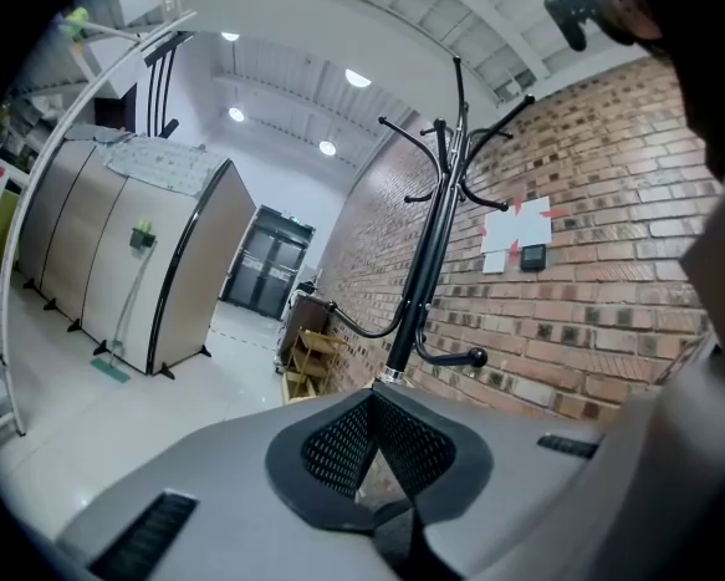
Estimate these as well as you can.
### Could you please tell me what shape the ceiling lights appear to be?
The ceiling lights appear round.

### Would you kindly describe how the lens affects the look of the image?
Wide-angle, with fisheye distortion

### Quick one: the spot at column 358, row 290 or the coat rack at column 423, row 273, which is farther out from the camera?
The spot at column 358, row 290

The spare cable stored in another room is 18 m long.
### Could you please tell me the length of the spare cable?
18 m

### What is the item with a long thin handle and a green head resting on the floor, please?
A broom or mop

